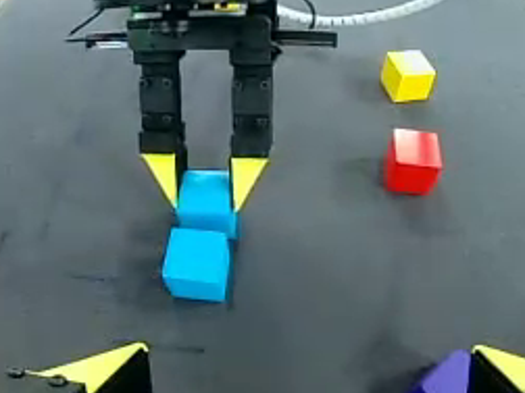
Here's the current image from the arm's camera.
In this picture, how far from the camera is the blue cube seen at (196, 265)? A rough figure will do.
Answer: Approx. 219 millimeters
In this picture, how far from the camera is the yellow cube seen at (405, 77)? A rough figure will do.
Answer: Approx. 320 millimeters
In this picture, how far from the camera is the red cube seen at (415, 150)? A rough figure will do.
Answer: Approx. 273 millimeters
I'm about to grab the red cube seen at (415, 150). How wide is it? A rough figure will do.
Answer: Approx. 35 millimeters
To pick up the blue cube seen at (196, 265), how wide is it across? A rough figure will do.
Answer: Approx. 34 millimeters
